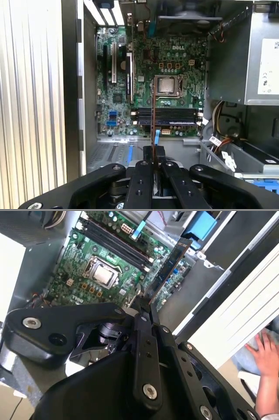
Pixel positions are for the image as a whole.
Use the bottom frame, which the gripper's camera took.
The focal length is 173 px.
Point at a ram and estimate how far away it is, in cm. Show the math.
Pixel: (168, 267)
Endpoints: (148, 297), (186, 239)
Size in the image = √((186 - 148)² + (297 - 239)²) = 69 px
Actual size ≈ 6.0 cm
Depth = focal length · actual size / size in the image = 173 · 6.0 / 69 = 15.0 cm
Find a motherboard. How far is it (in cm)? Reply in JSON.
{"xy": [74, 285], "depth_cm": 38.6}
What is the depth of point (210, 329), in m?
0.476
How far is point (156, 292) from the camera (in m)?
0.154
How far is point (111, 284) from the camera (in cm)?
38.2
